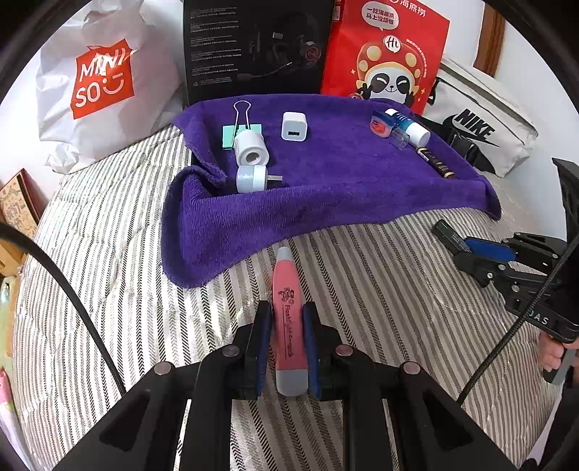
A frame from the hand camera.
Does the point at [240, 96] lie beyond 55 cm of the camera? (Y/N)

N

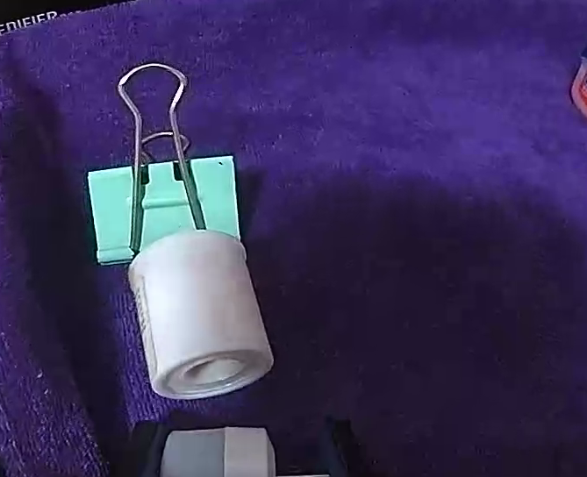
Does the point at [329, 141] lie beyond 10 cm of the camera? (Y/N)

Y

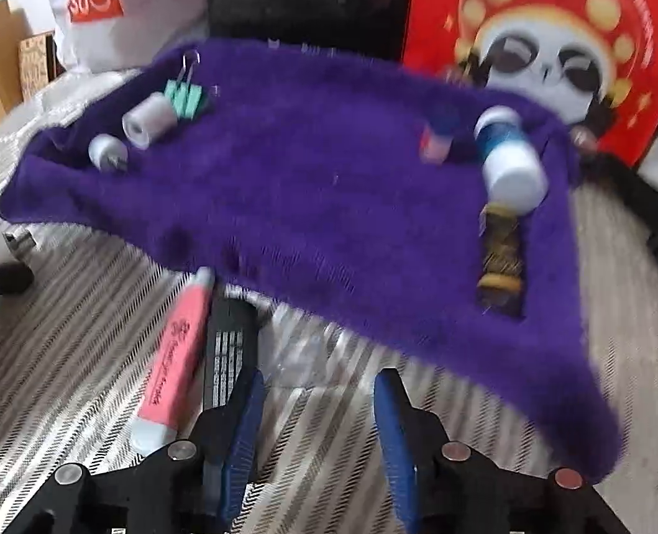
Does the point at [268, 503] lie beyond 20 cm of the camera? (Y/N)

N

